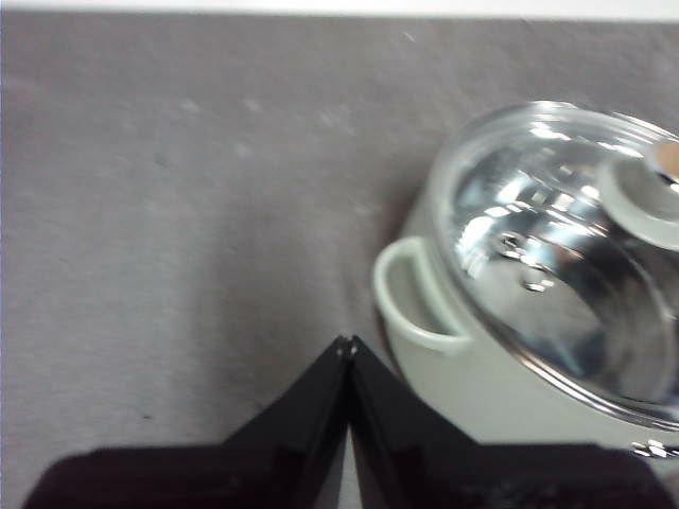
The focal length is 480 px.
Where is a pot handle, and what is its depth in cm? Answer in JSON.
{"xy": [406, 253], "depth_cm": 29.2}
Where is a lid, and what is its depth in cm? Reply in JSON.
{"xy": [555, 196], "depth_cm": 38.9}
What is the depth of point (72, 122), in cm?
48.2
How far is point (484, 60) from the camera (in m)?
0.649
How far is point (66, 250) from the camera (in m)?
0.396
